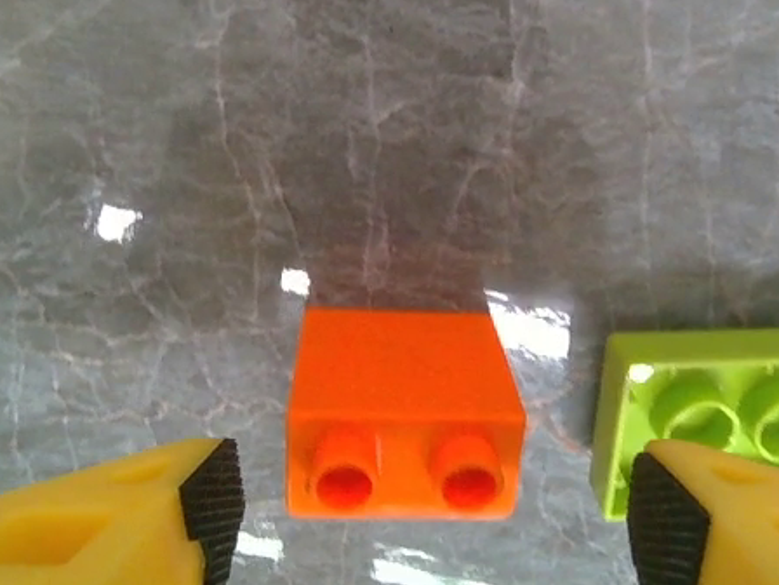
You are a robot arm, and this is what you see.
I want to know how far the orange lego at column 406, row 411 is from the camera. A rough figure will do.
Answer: 9 cm.
